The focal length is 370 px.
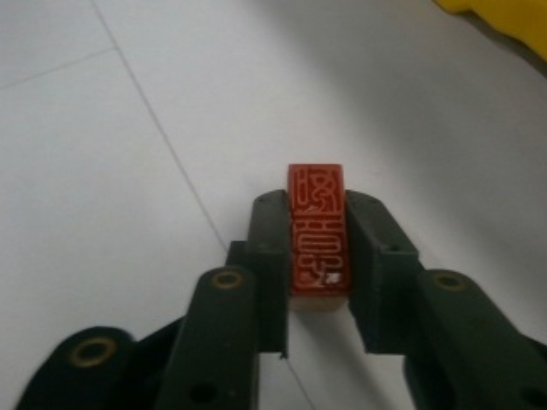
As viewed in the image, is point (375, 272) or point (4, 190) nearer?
point (375, 272)

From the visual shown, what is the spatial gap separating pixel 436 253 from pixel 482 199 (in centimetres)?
2.7

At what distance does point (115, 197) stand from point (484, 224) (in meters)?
0.120

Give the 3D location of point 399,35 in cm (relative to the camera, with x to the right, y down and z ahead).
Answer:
(5.3, -7.2, 15.4)

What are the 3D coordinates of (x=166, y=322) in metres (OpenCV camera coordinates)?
(-0.030, 0.033, 0.105)

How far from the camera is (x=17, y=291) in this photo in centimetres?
10.9

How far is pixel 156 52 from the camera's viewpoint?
149mm

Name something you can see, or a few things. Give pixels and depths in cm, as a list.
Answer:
- red carved seal stamp (315, 238): 8.9 cm

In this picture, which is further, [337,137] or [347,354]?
[337,137]

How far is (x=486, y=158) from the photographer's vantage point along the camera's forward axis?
0.129 m

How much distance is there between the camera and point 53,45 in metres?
0.149

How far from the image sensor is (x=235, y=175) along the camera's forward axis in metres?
0.125

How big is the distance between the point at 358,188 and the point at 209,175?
50 millimetres

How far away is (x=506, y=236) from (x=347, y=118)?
0.066 m

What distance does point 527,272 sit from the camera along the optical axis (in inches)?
4.38

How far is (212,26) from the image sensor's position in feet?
0.510

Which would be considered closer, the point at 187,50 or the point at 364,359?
the point at 364,359

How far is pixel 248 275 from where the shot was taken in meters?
0.072
